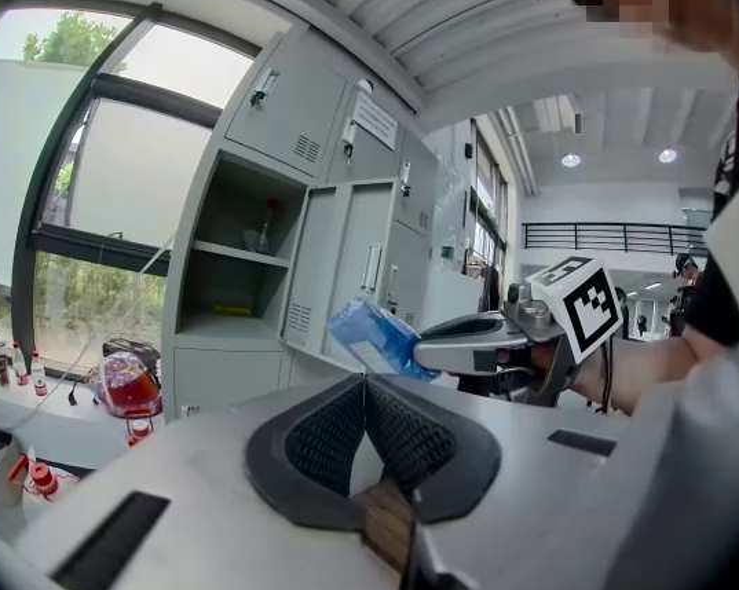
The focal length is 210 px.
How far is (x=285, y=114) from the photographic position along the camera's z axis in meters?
0.404

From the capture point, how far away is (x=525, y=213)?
519.3 centimetres

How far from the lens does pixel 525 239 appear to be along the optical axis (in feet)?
17.415

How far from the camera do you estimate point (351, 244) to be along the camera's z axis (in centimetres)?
45.0

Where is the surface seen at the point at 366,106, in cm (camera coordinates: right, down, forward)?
(-0.1, -67.0, 56.9)

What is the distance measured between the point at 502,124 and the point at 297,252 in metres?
5.281

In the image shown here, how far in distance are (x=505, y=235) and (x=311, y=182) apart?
6.003 m

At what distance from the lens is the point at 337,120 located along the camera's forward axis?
509 mm

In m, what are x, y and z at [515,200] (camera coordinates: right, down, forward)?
(4.035, -2.492, 4.709)

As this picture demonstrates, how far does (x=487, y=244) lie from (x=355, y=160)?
13.216 ft

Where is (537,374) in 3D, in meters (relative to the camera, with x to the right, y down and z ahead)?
(0.155, 0.077, 0.162)

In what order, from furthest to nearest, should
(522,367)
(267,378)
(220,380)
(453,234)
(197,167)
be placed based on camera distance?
(453,234) → (267,378) → (220,380) → (197,167) → (522,367)

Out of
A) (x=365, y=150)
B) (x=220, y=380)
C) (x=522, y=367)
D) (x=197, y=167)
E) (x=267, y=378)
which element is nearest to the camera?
(x=522, y=367)

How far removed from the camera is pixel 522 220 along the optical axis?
5.255 m

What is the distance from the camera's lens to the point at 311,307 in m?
0.477

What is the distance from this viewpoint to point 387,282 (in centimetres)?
74.5

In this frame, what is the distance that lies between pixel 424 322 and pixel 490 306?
5.864 ft

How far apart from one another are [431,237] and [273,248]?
27.31 inches

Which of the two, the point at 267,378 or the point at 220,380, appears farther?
the point at 267,378

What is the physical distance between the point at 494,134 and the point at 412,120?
3411 millimetres

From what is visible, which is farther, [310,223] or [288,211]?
[288,211]

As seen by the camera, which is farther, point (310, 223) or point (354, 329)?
point (310, 223)

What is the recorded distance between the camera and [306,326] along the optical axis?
48.2cm
